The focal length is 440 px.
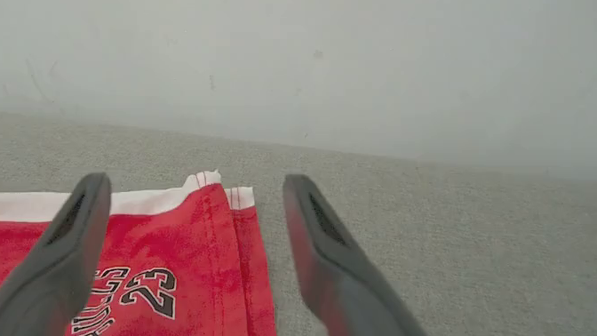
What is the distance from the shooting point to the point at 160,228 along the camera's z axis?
0.885 ft

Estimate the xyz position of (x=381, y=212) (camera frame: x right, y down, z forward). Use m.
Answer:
(0.058, 0.032, 0.342)

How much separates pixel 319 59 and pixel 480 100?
0.173 m

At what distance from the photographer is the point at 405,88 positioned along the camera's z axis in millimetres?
506

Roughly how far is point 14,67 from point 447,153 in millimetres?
566

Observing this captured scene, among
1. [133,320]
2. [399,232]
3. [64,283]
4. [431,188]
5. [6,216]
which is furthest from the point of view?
[431,188]

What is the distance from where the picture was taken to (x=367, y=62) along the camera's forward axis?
1.606 feet

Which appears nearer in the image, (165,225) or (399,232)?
(165,225)

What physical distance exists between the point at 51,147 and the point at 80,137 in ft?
0.095

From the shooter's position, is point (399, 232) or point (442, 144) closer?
point (399, 232)

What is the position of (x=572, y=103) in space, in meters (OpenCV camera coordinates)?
(0.274, -0.067, 0.503)

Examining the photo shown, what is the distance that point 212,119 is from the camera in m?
0.551

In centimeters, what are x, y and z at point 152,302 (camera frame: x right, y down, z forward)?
(-7.7, 7.2, 22.7)

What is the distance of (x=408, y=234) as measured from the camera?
1.076ft

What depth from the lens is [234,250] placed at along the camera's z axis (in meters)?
0.263

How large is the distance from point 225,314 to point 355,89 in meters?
0.335

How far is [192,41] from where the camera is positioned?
0.484 metres

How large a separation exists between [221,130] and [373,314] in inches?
19.74

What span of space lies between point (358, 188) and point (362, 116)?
0.607 ft

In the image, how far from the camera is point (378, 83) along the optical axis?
0.504 m

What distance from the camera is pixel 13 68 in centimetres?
52.7

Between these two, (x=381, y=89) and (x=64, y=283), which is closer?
(x=64, y=283)

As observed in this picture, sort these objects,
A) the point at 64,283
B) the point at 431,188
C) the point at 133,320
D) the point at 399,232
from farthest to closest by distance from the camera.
1. the point at 431,188
2. the point at 399,232
3. the point at 133,320
4. the point at 64,283
